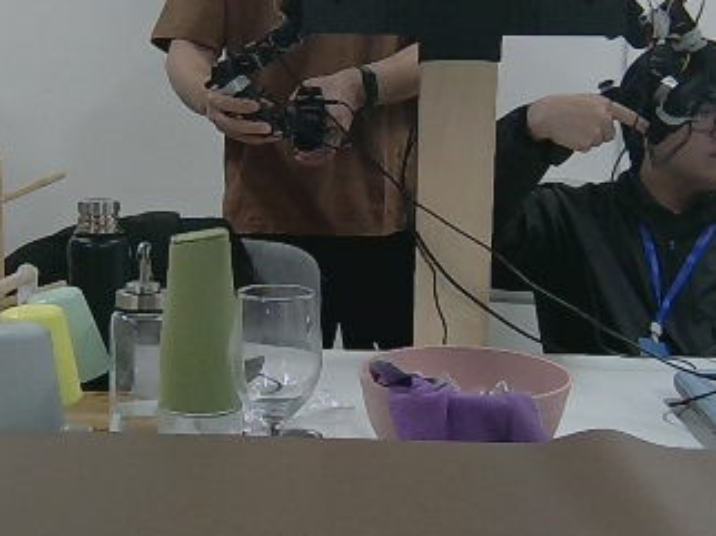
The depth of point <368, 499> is 0.6 meters.
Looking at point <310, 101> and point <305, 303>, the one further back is point <310, 101>.
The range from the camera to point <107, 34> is 2.6 meters.
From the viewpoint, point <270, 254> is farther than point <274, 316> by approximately 0.8 meters.
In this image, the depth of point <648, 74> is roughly 1.4 meters.
